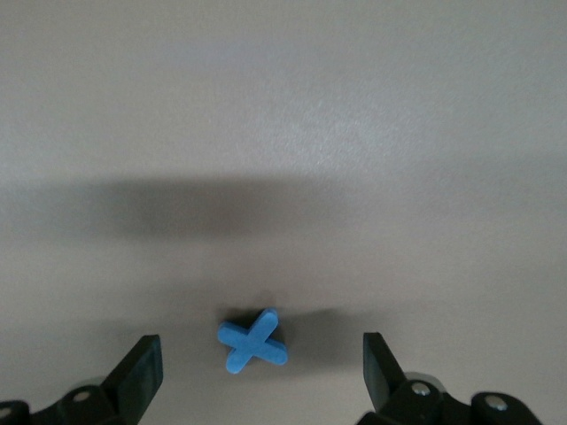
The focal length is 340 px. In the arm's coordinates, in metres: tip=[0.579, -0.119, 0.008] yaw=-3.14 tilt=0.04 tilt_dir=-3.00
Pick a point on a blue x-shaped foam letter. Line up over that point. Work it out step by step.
Blue x-shaped foam letter: pixel (252, 341)
Where the gripper would land: (263, 330)
Gap right in the picture: about -0.006 m
Gap up in the picture: about -0.006 m
Picture right, in the arm's axes = (cos(yaw), sin(yaw)) = (cos(-3.14), sin(-3.14)) = (-1.000, -0.002)
Picture up, in the arm's axes = (-sin(yaw), cos(yaw)) = (0.002, -1.000)
Move = gap right * picture right + gap up * picture up = -0.006 * (-1.000, -0.002) + (-0.006) * (0.002, -1.000) = (0.006, 0.006) m
Goal = tip + move = (0.579, -0.119) + (0.006, 0.006) = (0.585, -0.113) m
Distance to move = sqrt(0.006^2 + 0.006^2) = 0.008 m
Lined up to begin with (within 0.02 m)? 0.008 < 0.02, so yes
